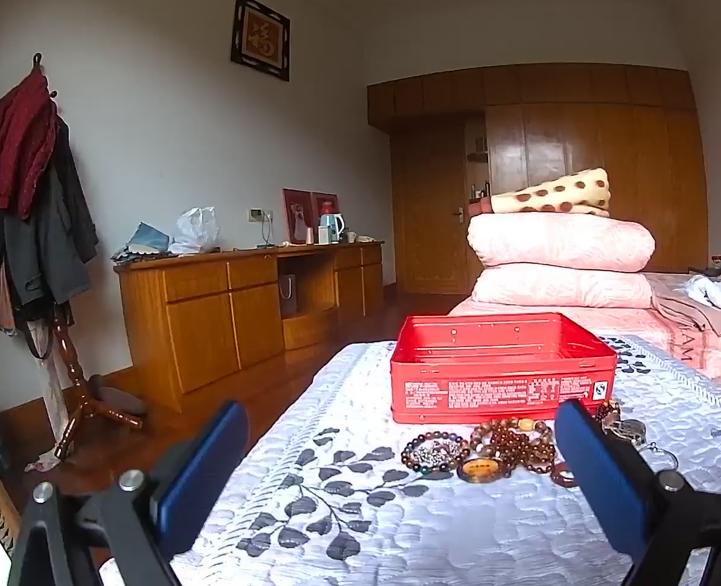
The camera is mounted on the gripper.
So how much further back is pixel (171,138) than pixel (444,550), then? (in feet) Estimated 5.5 ft.
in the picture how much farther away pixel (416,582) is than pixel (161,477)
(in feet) 0.3 ft.
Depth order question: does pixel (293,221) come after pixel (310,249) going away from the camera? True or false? True
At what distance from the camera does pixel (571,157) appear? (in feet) The camera is 10.0 ft from pixel (571,157).
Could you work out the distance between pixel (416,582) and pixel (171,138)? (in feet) About 7.6 ft, straight-line.
